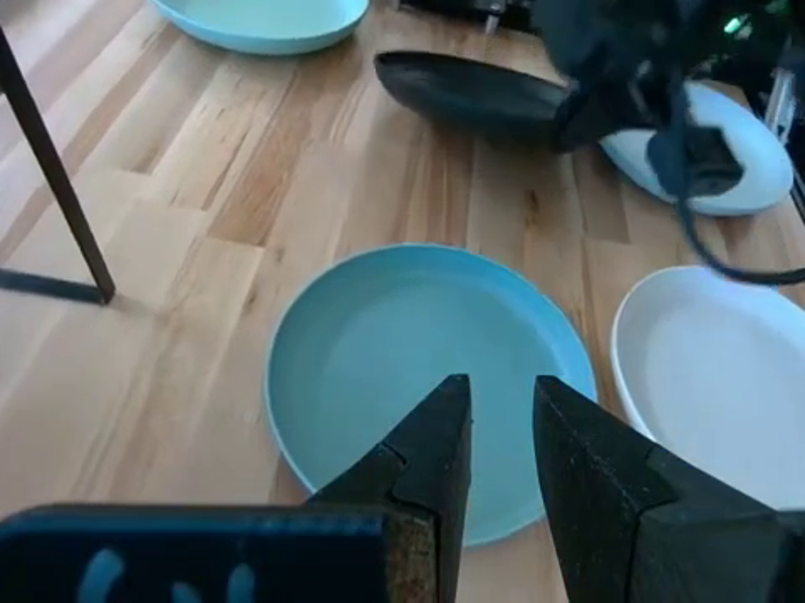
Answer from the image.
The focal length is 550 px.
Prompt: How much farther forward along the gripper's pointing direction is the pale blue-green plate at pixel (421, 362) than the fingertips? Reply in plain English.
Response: Along the gripper's pointing direction, the pale blue-green plate at pixel (421, 362) lies ahead of the fingertips by 0.200 m.

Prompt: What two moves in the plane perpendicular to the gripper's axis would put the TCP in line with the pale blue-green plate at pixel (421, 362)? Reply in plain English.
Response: In the gripper's own frame, pointing the fingers straight at the pale blue-green plate at pixel (421, 362) calls for a shift of 0.034 m to the left and 0.088 m down.

